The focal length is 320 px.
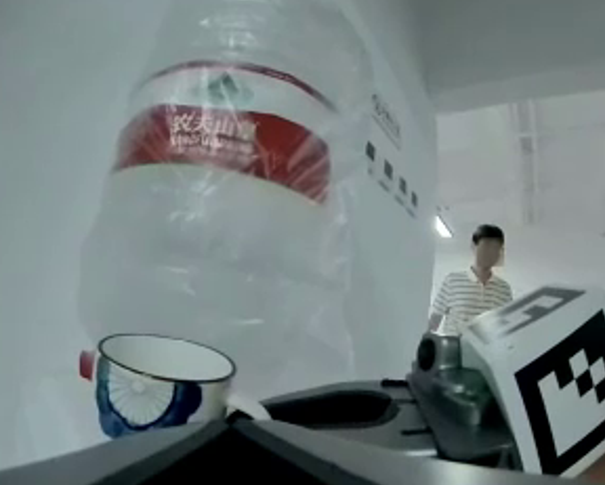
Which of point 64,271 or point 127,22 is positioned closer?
point 64,271

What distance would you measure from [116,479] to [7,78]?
39.7 centimetres

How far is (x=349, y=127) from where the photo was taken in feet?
1.018

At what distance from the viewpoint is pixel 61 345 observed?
27.1 centimetres

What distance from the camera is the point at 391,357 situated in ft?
3.500

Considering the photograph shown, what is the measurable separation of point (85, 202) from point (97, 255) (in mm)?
127

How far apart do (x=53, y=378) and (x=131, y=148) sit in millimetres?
266

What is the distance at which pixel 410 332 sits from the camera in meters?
1.207

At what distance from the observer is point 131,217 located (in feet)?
0.697

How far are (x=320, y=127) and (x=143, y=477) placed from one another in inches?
10.35

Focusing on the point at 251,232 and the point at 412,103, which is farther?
the point at 412,103

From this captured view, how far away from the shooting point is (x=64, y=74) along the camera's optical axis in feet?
0.917

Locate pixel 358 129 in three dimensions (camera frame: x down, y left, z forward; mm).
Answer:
(-118, -60, 331)

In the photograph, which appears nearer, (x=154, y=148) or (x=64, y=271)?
(x=154, y=148)

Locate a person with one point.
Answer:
(473,292)

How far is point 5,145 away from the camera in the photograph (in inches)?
9.15

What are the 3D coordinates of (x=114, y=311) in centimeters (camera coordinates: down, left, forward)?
(5.1, 13.9, 20.5)

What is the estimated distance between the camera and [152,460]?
0.064 meters
